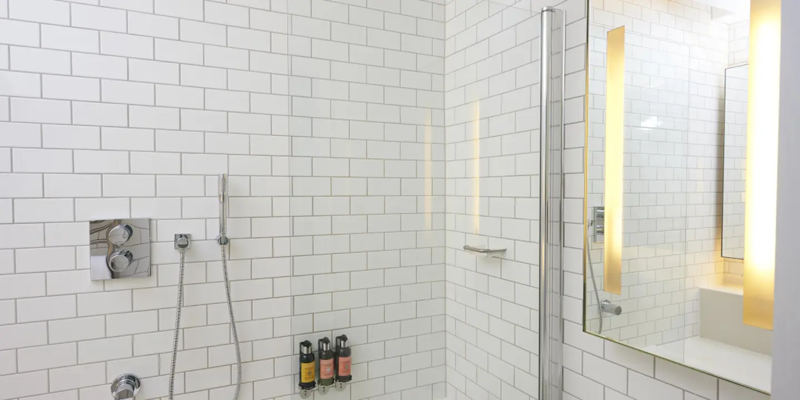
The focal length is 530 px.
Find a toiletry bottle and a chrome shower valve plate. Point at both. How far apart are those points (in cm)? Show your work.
Toiletry bottle: pixel (306, 366), depth ~ 142.3 cm
Chrome shower valve plate: pixel (119, 249), depth ~ 165.2 cm
Difference across the image ~ 68.9 cm
Depth difference = 165.2 - 142.3 = 22.9 cm
Distance = sqrt(difference across the image**2 + depth difference**2) = sqrt(68.9**2 + 22.9**2) = 72.6 cm
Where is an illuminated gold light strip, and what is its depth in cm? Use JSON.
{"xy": [613, 158], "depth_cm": 132.5}
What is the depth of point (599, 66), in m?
1.345
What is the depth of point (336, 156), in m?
1.403
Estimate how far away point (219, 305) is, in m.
1.784
